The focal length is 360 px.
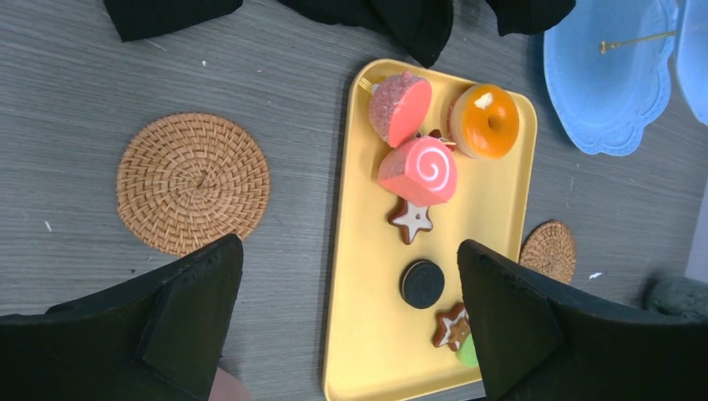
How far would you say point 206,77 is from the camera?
0.241 m

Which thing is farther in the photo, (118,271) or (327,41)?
(327,41)

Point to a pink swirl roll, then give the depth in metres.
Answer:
(420, 171), 0.279 metres

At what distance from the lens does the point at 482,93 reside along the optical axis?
310 mm

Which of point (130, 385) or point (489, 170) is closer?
point (130, 385)

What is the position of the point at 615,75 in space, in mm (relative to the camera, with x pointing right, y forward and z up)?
(328, 447, 159)

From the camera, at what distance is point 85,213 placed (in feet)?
0.724

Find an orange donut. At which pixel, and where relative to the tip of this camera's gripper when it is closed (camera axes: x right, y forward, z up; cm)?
(484,121), offset (11.7, 16.5, 8.9)

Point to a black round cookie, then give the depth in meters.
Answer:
[423,285], 0.337 meters

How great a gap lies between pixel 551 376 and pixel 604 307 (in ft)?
0.062

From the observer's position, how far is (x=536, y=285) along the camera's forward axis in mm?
92

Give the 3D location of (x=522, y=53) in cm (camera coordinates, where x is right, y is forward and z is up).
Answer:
(17.4, 37.1, 15.4)

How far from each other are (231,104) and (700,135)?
0.723 meters

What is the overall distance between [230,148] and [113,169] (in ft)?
0.237

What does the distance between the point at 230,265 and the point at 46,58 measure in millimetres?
179

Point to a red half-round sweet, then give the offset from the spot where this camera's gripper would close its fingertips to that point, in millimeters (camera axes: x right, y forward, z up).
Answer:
[402,108], offset (37, 108, 85)

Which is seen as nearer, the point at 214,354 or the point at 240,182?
the point at 214,354

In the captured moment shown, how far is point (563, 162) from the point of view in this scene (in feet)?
1.403

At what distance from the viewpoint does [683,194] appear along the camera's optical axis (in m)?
0.581

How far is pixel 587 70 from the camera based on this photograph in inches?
16.55

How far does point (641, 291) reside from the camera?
56.2cm
